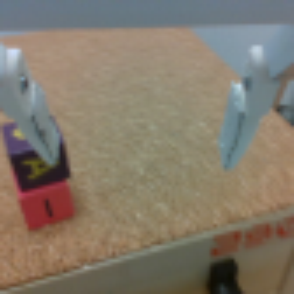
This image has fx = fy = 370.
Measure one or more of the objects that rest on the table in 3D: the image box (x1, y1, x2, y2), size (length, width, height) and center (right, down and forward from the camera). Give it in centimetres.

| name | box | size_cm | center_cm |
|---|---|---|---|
| red block | [18, 182, 74, 231] | [3.5, 0.7, 3.4] | [-7.1, 4.3, 26.6] |

